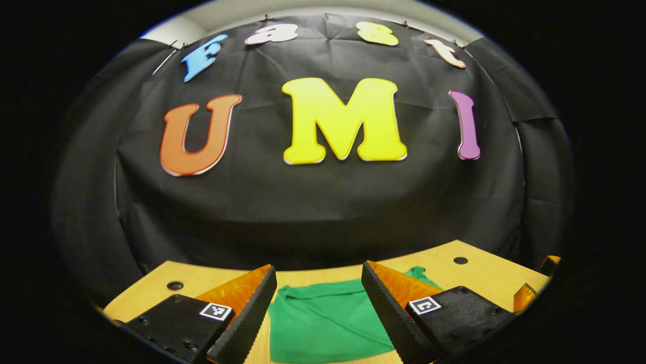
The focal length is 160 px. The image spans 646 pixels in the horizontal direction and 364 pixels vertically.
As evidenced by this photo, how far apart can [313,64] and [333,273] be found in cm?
65.0

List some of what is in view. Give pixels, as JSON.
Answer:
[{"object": "wooden table", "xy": [480, 277]}, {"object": "green shirt", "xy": [323, 318]}]

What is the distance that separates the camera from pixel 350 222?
36.4 cm

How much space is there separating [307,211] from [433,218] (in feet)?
1.208

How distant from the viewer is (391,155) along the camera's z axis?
35.7 centimetres

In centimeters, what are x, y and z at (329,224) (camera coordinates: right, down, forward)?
(1.7, 10.3, 36.0)

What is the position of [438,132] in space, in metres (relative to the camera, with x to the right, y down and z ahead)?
(0.343, -0.173, 0.360)

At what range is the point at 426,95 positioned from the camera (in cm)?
34.9

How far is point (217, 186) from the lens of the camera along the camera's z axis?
0.335 m

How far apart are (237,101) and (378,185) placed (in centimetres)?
44.3

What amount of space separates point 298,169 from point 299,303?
0.341 meters

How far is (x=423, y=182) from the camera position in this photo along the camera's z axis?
370 millimetres

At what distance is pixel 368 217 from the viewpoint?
366mm

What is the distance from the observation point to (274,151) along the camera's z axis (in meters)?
0.347

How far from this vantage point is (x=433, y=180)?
1.222ft
